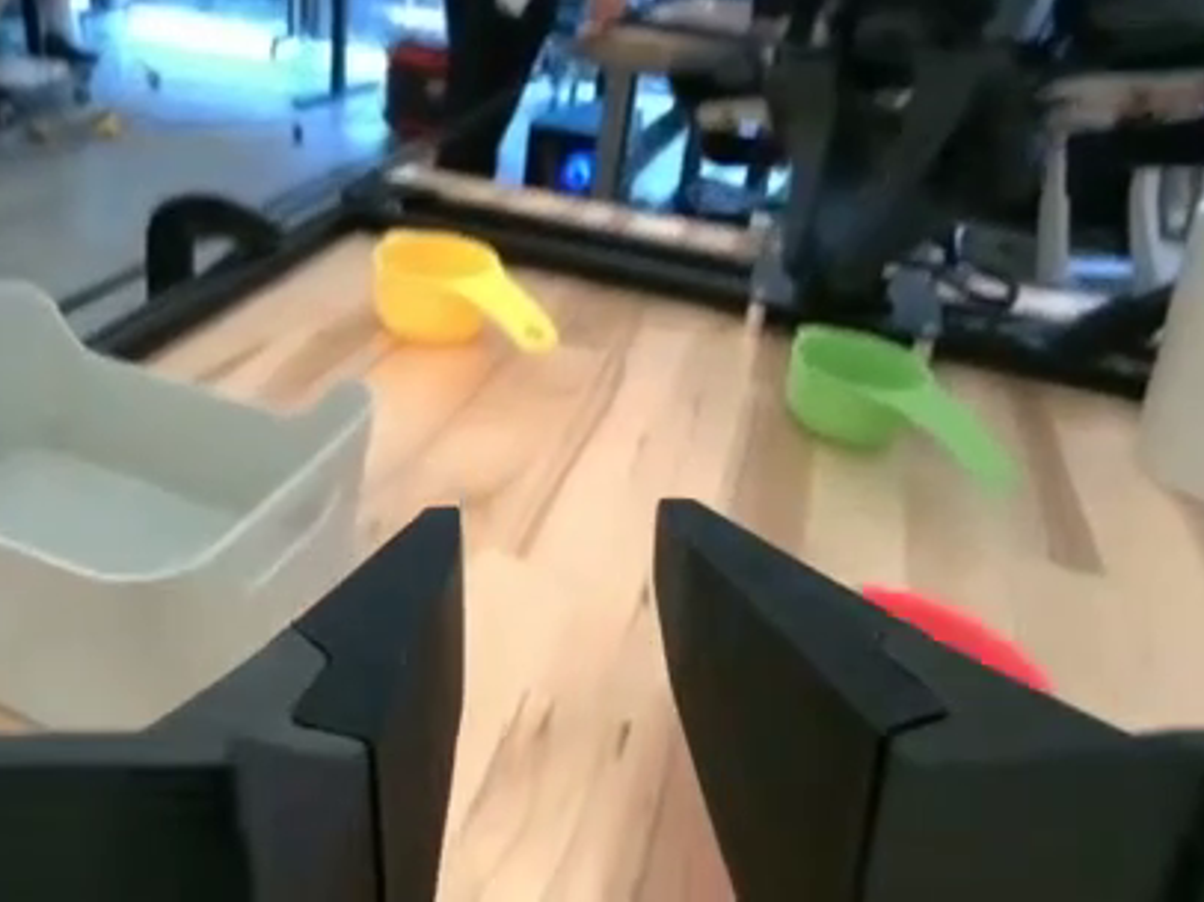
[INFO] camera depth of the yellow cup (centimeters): 57
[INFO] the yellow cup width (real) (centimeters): 9
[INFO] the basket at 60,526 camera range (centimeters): 40
